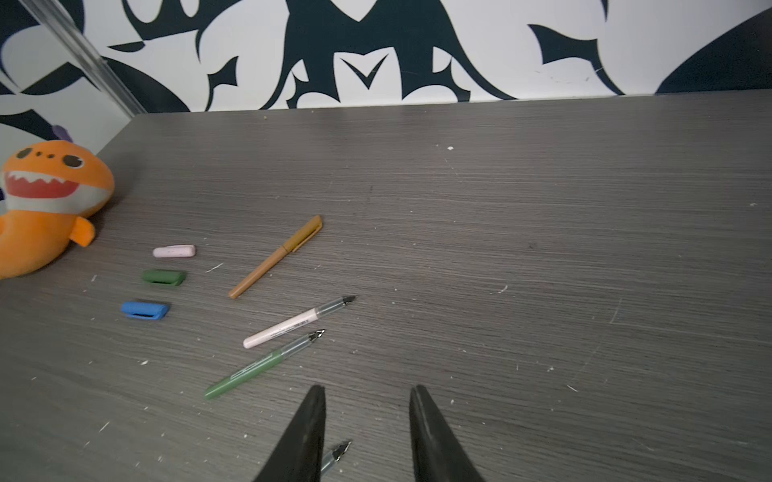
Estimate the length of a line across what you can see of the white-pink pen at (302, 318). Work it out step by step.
Real size ~ 12.4 cm
Endpoints: (243, 345), (355, 295)
Size in pixels = sqrt((355 - 243)**2 + (345 - 295)**2) = 123 px
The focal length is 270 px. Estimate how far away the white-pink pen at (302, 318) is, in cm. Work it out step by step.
Distance = focal length * real size / size in pixels = 270 * 12.4 / 123 = 27.2 cm
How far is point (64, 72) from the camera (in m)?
0.56
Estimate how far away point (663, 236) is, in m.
0.27
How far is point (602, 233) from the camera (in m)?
0.28
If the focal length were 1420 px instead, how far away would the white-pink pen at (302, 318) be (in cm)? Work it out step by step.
Distance = focal length * real size / size in pixels = 1420 * 12.4 / 123 = 143.2 cm
